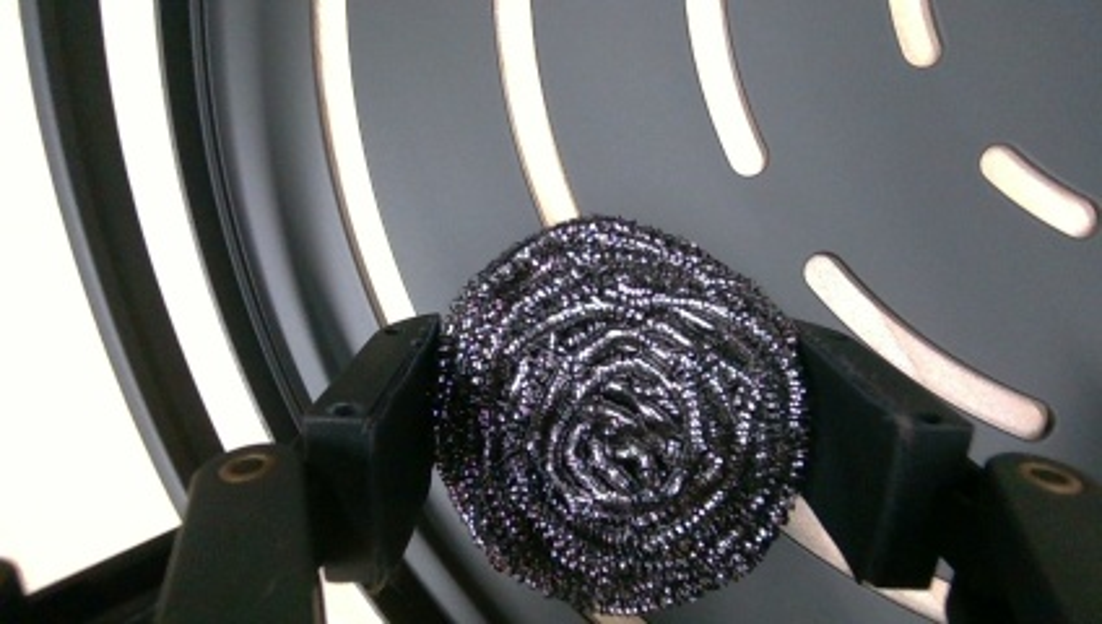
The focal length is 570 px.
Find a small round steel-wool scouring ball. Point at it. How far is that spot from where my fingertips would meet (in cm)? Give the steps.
Where the fingertips would meet: at (594, 344), depth ≈ 11.2 cm
Small round steel-wool scouring ball: at (622, 412), depth ≈ 6.7 cm
Ahead = object depth − fingertip depth = 6.7 − 11.2 = -4.5 cm
Right of the fingertips ≈ 0.0 cm
Down from the fingertips ≈ 0.5 cm
Straight-line distance = √(ahead² + right² + down²) = √((-4.5)² + 0.0² + 0.5²) = 4.5 cm
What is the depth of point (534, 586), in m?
0.074
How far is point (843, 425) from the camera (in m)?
0.072
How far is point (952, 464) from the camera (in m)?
0.062
